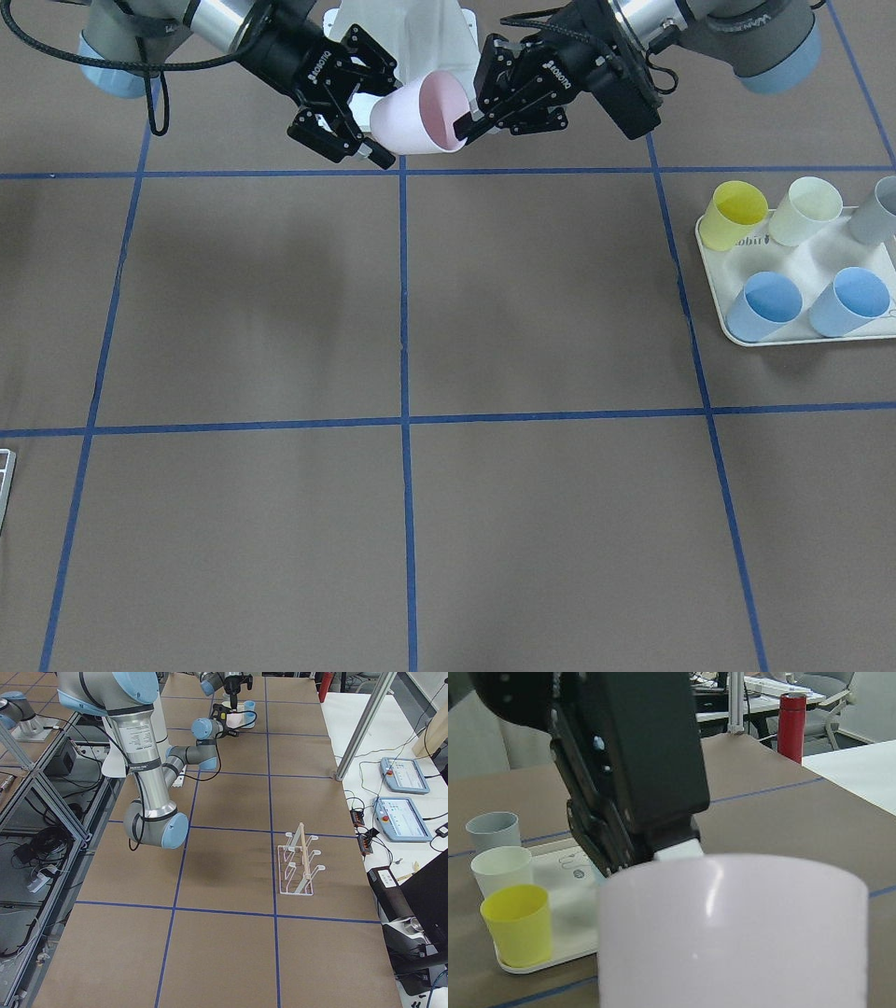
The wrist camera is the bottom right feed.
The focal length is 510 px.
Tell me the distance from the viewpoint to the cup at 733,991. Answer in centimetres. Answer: about 13.9 cm
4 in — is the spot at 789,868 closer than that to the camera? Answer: no
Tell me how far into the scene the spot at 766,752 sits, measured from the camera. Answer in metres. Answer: about 1.286 m
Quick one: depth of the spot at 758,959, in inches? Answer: about 5.5 in
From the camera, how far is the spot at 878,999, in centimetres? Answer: about 53.8 cm
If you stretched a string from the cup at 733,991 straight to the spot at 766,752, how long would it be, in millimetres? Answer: about 1197 mm
